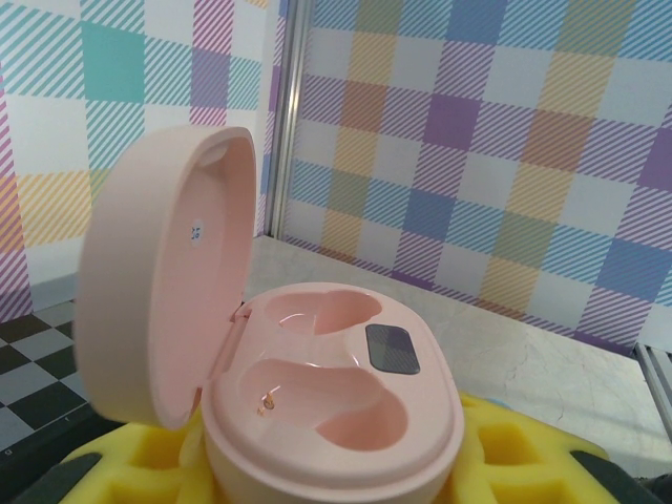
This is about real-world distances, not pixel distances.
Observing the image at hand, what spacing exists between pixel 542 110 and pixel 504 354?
0.404 m

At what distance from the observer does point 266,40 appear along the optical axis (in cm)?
77.4

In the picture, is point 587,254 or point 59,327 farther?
point 587,254

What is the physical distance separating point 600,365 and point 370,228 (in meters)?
0.467

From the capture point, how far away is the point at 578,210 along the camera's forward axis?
2.252 ft

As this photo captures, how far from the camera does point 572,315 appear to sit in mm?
727

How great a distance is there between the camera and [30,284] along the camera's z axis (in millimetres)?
510

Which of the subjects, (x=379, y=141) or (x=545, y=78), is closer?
(x=545, y=78)

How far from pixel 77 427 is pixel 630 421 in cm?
58.6

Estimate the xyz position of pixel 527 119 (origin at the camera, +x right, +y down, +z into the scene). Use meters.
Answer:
(0.333, -0.226, 0.689)

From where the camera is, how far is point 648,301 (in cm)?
67.0

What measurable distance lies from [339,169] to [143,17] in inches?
17.50

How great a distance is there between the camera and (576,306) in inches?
28.37

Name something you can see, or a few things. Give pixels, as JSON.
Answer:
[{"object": "small dark rectangular window", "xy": [392, 350]}]

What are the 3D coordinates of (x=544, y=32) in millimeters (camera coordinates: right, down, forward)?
(341, -352, 649)

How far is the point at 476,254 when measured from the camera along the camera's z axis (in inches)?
30.75

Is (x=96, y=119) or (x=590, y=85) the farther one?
(x=590, y=85)

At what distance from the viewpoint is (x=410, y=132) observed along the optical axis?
0.785 m
